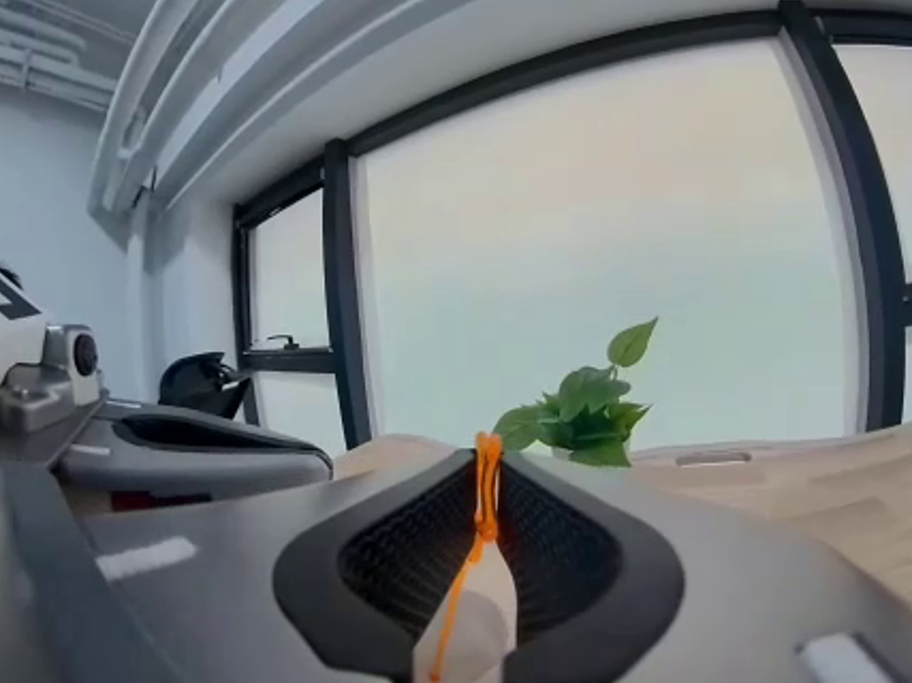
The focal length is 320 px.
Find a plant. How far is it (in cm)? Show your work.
Location: (588, 421)
Endpoints: (572, 371), (625, 446)
Apparent span = √((625 - 572)² + (446 - 371)²) = 92 px
True span ≈ 10.4 cm
Distance from the camera = focal length × true span / apparent span = 320 × 10.4 / 92 = 36.2 cm
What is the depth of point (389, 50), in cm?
75.1
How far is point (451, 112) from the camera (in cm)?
102.0
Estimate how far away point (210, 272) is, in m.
1.377
